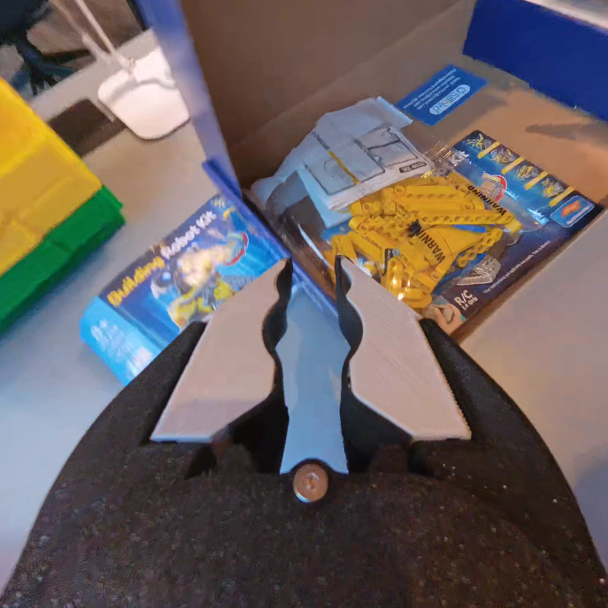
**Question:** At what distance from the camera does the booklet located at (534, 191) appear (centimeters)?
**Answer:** 23.4cm from the camera.

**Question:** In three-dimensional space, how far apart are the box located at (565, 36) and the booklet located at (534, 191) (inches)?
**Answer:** Just about 5.6in.

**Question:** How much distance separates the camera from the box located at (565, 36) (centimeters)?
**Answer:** About 23.8cm.

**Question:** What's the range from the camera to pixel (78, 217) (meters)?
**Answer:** 0.262m, roughly.

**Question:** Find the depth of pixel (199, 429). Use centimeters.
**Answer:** Close to 6.7cm.

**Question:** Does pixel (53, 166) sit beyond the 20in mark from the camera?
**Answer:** no

